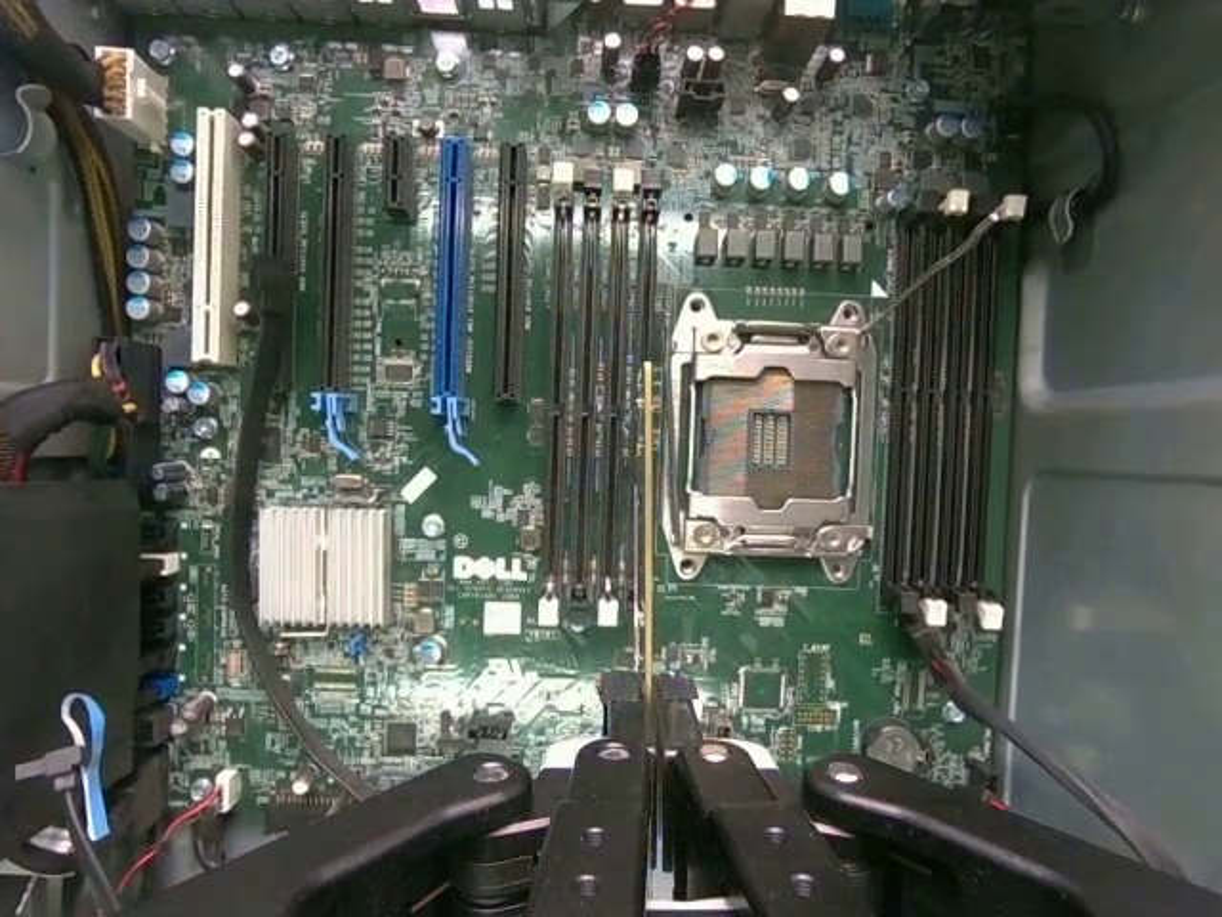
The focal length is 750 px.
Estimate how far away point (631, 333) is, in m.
0.270
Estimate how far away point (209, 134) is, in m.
0.252
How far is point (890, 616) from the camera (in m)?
0.279
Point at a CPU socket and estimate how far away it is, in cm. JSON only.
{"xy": [770, 400], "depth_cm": 27.1}
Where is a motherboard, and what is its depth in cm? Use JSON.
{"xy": [600, 419], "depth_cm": 27.0}
